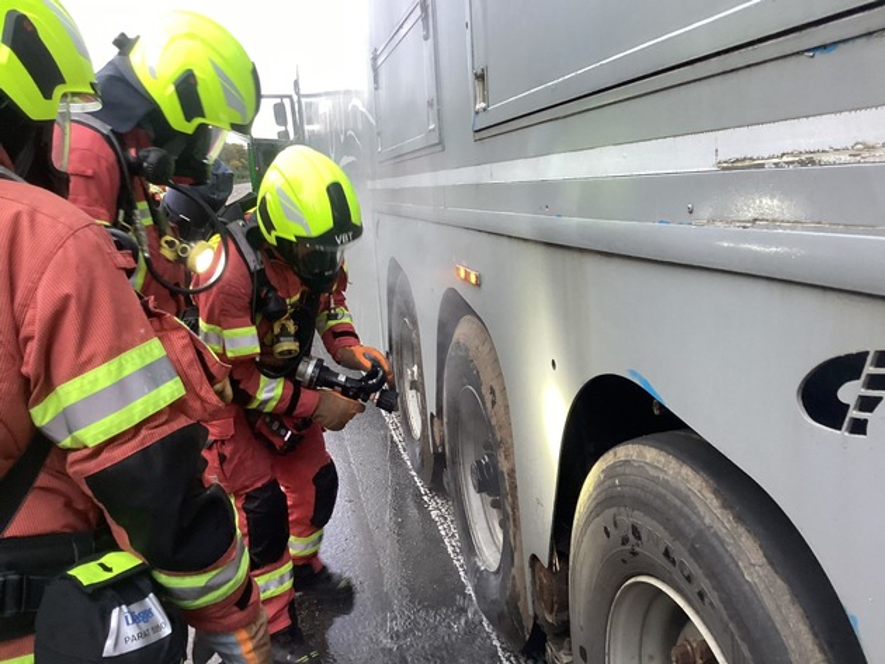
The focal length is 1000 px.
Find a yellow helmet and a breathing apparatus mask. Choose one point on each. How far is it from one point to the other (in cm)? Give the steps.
Yellow helmet: at (308, 214), depth ≈ 259.6 cm
Breathing apparatus mask: at (312, 263), depth ≈ 265.4 cm
Gap in the image plane ≈ 12.4 cm
Depth gap = 265.4 - 259.6 = 5.8 cm
Total distance = sqrt(gap in the image plane^2 + depth gap^2) = sqrt(12.4^2 + 5.8^2) = 13.7 cm
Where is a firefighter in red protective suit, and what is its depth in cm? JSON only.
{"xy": [160, 135], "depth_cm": 240.9}
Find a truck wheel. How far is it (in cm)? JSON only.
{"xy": [485, 479], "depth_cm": 251.4}
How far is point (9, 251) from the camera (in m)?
1.517
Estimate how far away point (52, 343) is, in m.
1.532
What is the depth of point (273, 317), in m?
2.682
